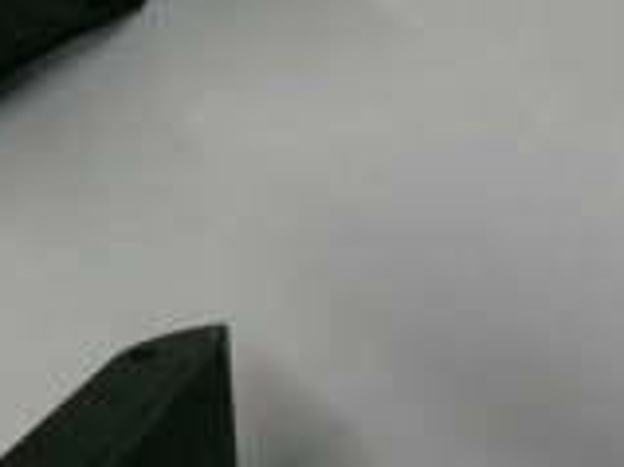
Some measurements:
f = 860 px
Prompt: The bare table at pixel (582,135): less than 70 millimetres from camera?
1. Yes
2. No
Response: 2

Prompt: From this vantage point, how far off is the point at (480,437)?
1. 103 millimetres
2. 164 millimetres
Response: 1

Prompt: Camera distance of the point at (492,5)?
1. 146 millimetres
2. 40 millimetres
3. 76 millimetres
4. 21 millimetres
Response: 1

Prompt: Say the depth of the point at (76,72).
1. 553 millimetres
2. 234 millimetres
3. 152 millimetres
4. 359 millimetres
Response: 3

Prompt: Guess how far the point at (563,182) is from the lens.
1. 191 millimetres
2. 123 millimetres
3. 79 millimetres
4. 298 millimetres
Response: 2

Prompt: Does the point at (272,49) fall at a range of less than 80 millimetres from the camera?
1. No
2. Yes
Response: 1

Prompt: How far is the point at (190,166) from me, looking through this camera?
1. 29 millimetres
2. 136 millimetres
3. 63 millimetres
Response: 2

Prompt: please estimate depth for the point at (465,245)
1. 60 millimetres
2. 30 millimetres
3. 119 millimetres
Response: 3

